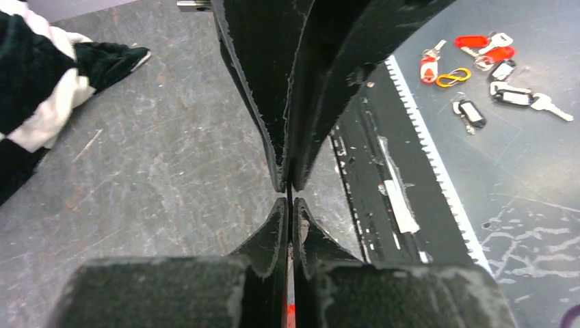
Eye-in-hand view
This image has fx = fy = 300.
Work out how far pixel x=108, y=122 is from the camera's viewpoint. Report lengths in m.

about 0.503 metres

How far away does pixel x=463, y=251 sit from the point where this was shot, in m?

about 0.333 metres

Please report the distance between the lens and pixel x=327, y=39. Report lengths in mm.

about 77 millimetres

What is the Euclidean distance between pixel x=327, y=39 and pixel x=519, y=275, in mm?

about 365 millimetres

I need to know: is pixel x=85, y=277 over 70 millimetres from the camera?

no

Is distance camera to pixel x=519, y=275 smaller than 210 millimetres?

no

